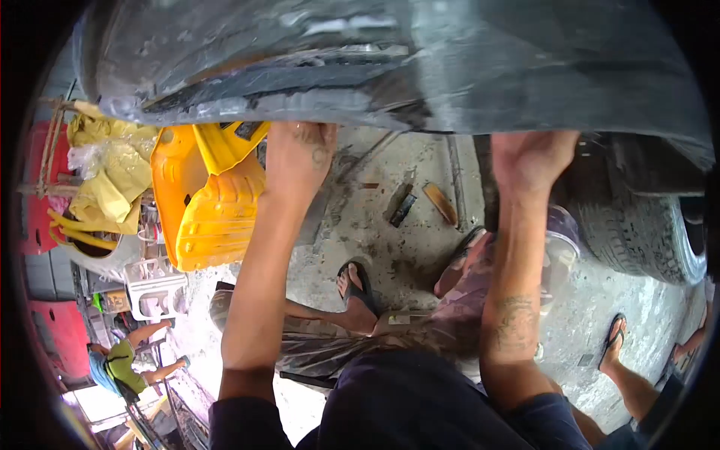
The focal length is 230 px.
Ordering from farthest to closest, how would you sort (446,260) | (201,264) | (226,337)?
(446,260)
(201,264)
(226,337)

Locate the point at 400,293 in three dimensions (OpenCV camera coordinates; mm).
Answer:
(98, 230, 739)

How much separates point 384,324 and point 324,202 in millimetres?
466

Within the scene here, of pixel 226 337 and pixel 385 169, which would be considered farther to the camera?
pixel 385 169

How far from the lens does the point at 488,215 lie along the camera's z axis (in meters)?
0.25

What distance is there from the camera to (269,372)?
0.781ft

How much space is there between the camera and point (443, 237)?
0.72 meters

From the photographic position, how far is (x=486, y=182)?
24.9 cm

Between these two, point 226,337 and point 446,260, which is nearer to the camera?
point 226,337

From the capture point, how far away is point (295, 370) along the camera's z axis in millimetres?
405

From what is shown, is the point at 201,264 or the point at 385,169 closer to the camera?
the point at 201,264

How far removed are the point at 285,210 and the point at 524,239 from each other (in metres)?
0.24

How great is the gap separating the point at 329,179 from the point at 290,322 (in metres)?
0.52

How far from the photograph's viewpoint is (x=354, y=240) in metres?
0.79

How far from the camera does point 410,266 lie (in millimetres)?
739

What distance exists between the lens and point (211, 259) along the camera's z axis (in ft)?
1.38

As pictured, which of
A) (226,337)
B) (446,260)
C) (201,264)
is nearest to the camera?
(226,337)

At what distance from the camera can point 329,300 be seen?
822 millimetres

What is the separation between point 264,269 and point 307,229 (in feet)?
2.07

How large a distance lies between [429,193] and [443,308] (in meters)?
0.43

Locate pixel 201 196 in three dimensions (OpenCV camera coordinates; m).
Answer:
(-0.280, -0.044, 0.303)

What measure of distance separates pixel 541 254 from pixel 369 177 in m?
0.64

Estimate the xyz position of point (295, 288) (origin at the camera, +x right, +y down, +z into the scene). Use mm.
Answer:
(-304, 262, 867)
